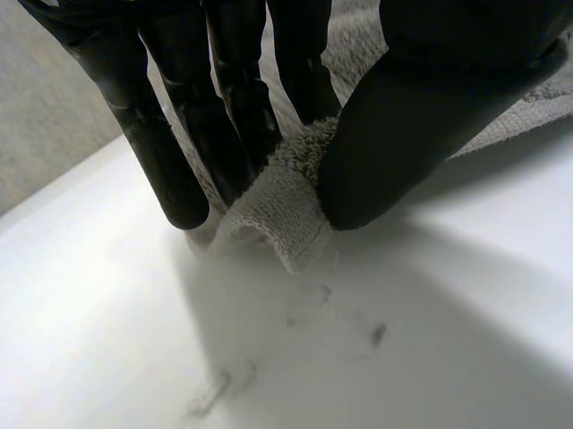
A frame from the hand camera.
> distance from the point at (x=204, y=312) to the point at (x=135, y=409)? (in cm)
3.9cm
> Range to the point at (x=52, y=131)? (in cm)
54.1cm
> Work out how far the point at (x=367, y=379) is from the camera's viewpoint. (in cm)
9.4cm
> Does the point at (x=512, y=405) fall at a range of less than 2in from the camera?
no
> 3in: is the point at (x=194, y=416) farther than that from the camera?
yes
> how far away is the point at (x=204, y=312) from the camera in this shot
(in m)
0.139m
